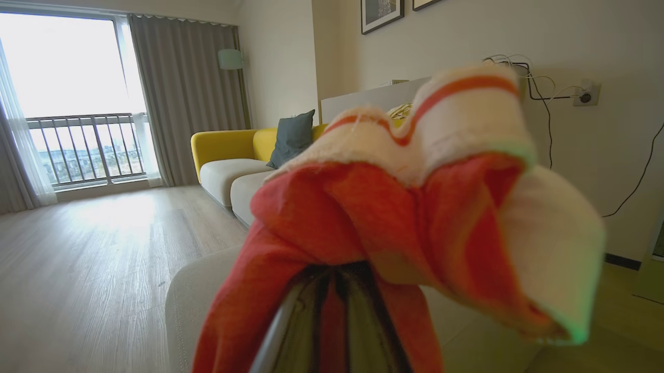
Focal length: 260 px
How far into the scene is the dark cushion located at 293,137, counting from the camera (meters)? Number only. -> 1.73
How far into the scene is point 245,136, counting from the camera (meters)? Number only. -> 2.64
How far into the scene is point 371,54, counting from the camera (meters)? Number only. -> 1.83
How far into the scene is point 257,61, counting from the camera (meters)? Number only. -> 2.80
